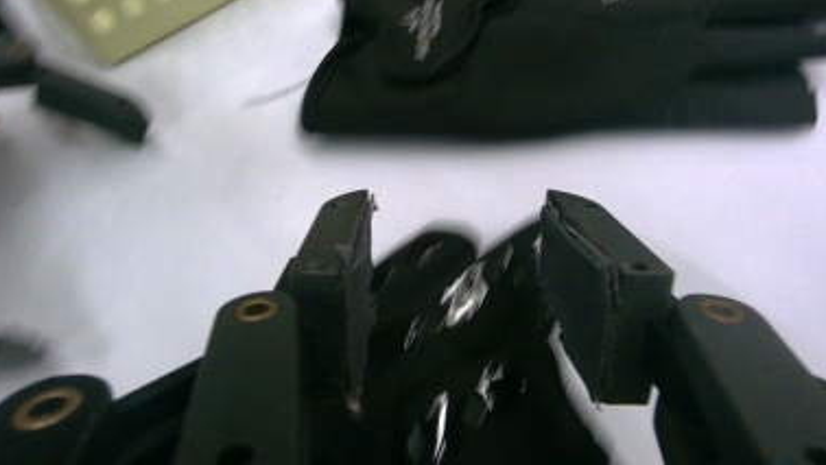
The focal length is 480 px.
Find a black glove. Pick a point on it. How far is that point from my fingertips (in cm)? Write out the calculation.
Where the fingertips would meet: at (454, 230), depth ≈ 11.2 cm
Black glove: at (650, 38), depth ≈ 16.9 cm
Ahead = object depth - fingertip depth = 16.9 - 11.2 = 5.7 cm
Right of the fingertips ≈ 7.5 cm
Down from the fingertips ≈ -6.6 cm
Total distance = sqrt(ahead^2 + right^2 + down^2) = sqrt(5.7^2 + 7.5^2 + (-6.6)^2) = 11.5 cm
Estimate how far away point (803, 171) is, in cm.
15.9
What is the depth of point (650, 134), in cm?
17.3
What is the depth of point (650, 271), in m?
0.070
